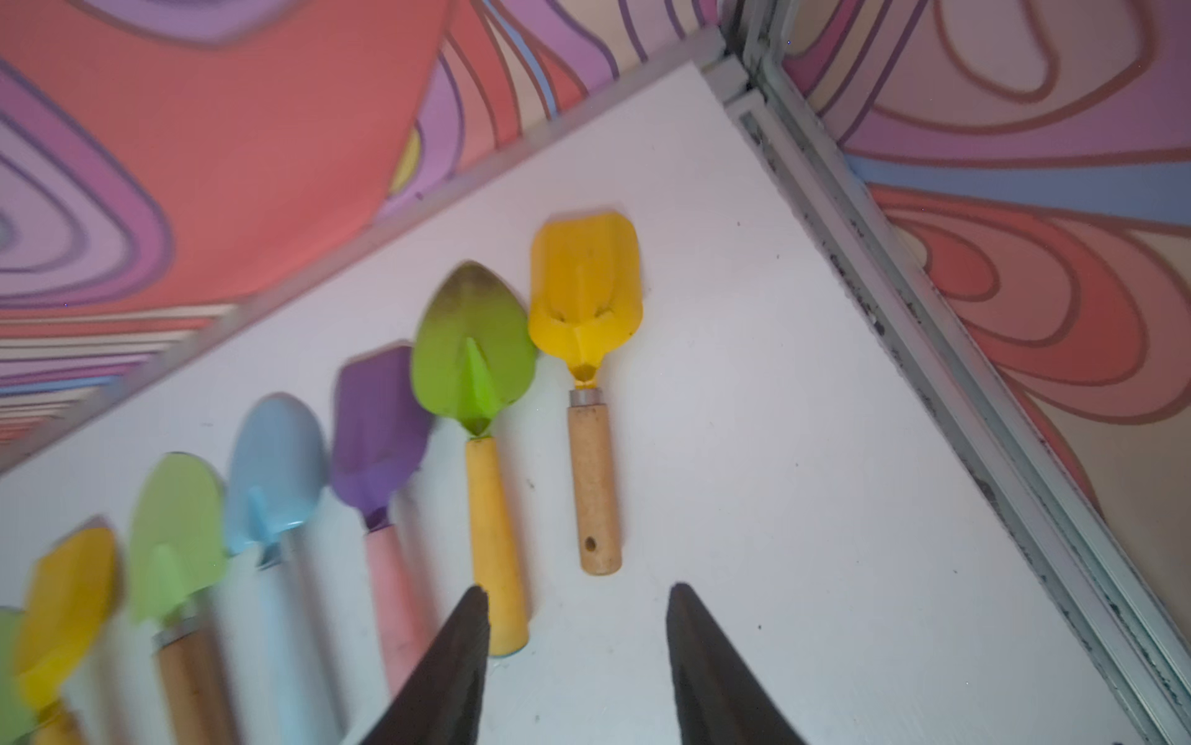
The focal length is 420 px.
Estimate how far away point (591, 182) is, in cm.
27.2
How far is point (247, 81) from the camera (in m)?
0.212
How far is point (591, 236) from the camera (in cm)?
24.6
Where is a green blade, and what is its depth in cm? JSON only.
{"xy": [473, 347], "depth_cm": 23.9}
